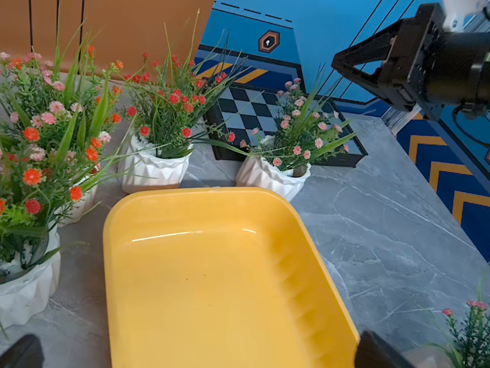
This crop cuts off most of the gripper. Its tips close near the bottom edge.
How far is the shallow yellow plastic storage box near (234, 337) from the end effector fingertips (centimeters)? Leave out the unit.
30.1
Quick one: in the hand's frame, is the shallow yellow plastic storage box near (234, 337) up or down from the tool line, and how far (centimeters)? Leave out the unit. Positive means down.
+23.7
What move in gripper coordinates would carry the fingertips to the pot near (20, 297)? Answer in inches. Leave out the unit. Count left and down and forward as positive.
[+5.9, +4.9, +5.2]
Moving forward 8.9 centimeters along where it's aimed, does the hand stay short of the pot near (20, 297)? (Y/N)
Y
